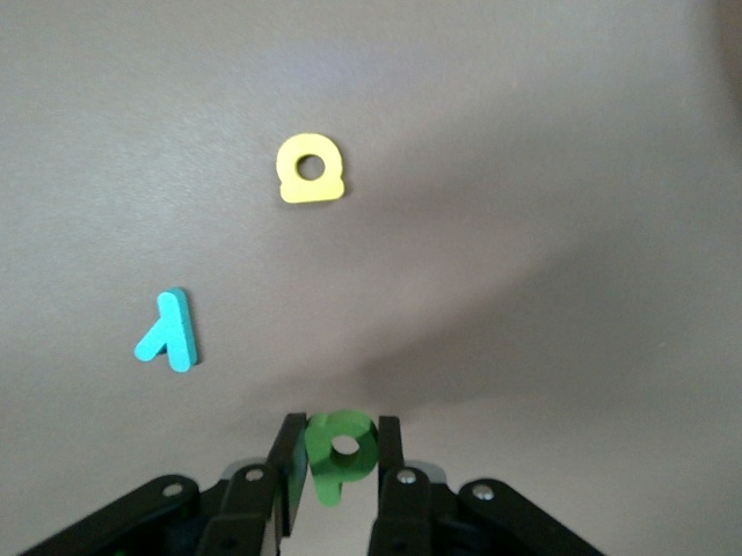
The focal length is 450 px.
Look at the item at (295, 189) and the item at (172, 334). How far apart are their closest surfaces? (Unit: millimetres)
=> 57
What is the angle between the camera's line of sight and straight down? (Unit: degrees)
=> 12
